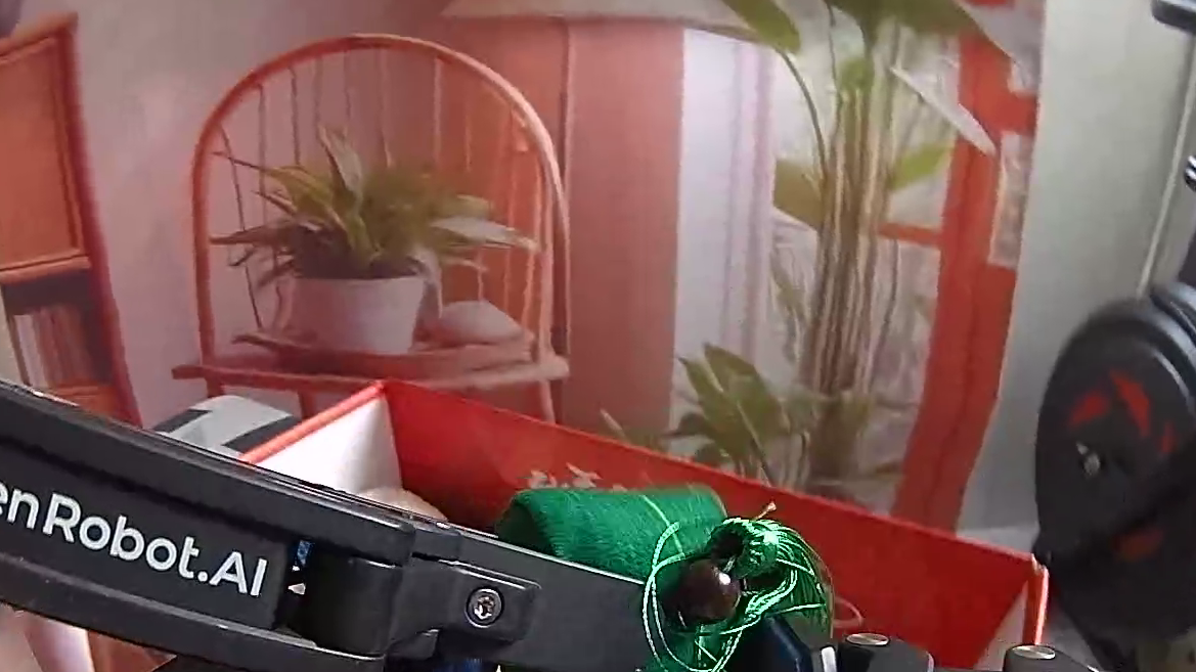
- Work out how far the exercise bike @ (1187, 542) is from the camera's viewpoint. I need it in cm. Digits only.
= 75.9
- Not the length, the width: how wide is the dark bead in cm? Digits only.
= 1.1
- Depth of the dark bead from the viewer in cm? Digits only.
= 12.3
